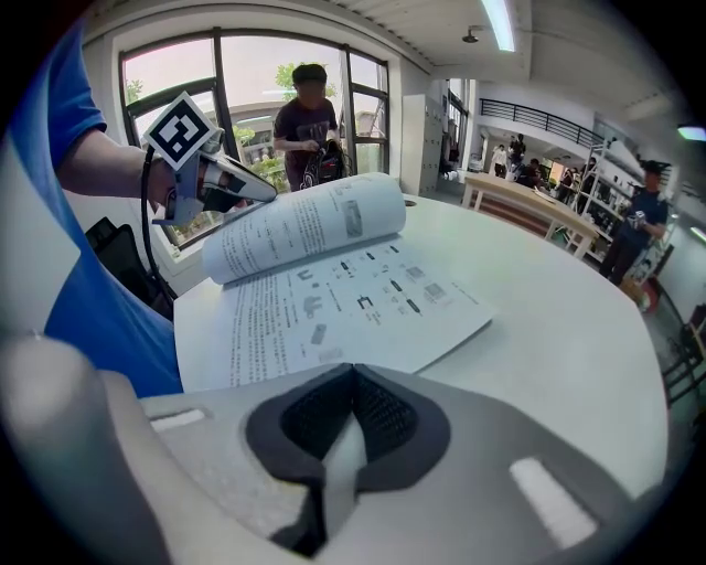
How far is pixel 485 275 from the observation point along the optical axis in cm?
18.0

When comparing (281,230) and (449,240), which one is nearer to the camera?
(281,230)

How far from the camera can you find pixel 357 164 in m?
2.466

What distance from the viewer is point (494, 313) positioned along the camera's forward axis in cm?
13.8

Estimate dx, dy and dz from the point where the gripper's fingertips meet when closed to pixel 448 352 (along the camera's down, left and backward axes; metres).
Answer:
(0.003, -0.083, -0.011)

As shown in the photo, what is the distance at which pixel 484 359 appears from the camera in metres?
0.109

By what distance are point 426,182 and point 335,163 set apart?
2432 mm

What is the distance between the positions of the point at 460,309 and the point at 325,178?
4.453 feet

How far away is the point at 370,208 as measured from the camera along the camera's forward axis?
0.686 feet

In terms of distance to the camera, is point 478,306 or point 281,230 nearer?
point 478,306

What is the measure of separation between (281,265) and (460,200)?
3.808 meters

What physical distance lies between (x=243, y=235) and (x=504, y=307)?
1.063 feet

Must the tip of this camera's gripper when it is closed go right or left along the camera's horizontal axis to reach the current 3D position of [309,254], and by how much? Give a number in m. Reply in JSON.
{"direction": "left", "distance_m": 0.055}

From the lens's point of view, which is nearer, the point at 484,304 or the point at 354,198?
the point at 484,304

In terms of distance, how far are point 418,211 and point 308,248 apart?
0.873 ft

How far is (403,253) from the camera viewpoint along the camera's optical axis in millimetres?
220

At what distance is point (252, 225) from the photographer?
7.54 inches

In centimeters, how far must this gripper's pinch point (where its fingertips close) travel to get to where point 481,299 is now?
15.4

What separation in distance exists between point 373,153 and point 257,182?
325.9cm

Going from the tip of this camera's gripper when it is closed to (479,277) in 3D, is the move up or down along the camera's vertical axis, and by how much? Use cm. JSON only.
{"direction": "up", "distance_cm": 6.0}

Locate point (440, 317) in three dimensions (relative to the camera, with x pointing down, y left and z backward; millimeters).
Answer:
(32, -80, -142)

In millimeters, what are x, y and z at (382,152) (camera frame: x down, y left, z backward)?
(-2424, -532, -2610)

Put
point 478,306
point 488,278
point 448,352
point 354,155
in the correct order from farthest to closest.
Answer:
1. point 354,155
2. point 488,278
3. point 478,306
4. point 448,352

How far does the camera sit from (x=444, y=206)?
365 mm

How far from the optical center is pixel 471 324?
0.131 m

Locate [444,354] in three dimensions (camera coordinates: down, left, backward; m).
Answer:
(0.057, -0.072, -0.116)

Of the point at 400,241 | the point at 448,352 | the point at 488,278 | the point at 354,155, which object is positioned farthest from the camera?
the point at 354,155
